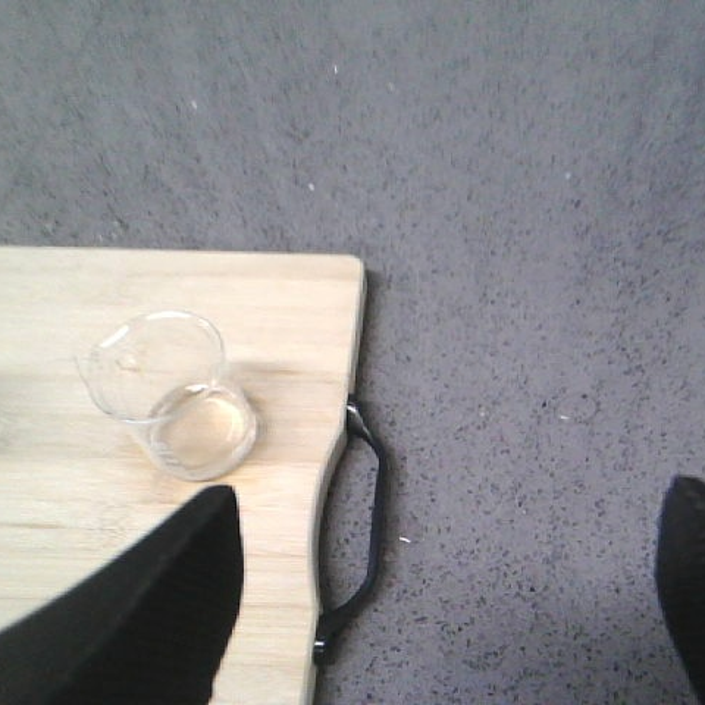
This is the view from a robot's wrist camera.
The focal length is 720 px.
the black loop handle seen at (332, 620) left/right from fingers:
48 mm left
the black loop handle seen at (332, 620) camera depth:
280 mm
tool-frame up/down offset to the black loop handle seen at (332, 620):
130 mm down
